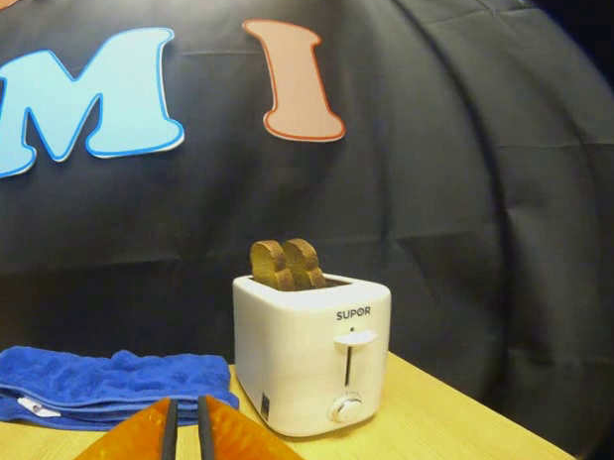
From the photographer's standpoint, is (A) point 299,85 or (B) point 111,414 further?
(A) point 299,85

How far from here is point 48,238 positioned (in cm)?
34.3

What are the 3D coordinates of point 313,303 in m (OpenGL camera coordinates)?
(0.008, -0.068, -0.258)

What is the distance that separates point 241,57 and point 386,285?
0.51 metres

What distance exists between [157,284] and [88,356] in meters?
0.18

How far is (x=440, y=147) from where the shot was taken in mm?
543

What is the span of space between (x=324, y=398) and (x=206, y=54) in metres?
0.58

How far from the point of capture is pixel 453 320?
0.52 metres

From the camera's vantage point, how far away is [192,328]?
0.43 meters

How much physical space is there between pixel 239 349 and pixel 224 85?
45.7 centimetres

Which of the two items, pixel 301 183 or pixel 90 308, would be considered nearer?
pixel 90 308

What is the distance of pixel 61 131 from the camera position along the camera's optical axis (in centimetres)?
34.8

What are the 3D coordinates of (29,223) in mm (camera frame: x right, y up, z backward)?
(-392, 23, -331)

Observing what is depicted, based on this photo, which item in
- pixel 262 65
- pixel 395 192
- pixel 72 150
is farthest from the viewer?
pixel 395 192

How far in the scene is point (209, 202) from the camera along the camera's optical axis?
448 mm

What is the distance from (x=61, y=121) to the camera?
34.9 cm

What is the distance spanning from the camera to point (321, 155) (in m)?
0.54

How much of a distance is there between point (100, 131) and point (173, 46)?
227mm

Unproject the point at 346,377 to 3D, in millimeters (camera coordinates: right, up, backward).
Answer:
(46, -145, -263)

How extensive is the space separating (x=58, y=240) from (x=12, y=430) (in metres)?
0.31

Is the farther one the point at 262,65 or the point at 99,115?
the point at 262,65

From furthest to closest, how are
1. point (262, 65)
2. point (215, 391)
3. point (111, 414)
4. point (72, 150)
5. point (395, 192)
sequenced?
point (395, 192) > point (262, 65) > point (72, 150) > point (215, 391) > point (111, 414)

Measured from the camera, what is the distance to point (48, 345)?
339mm
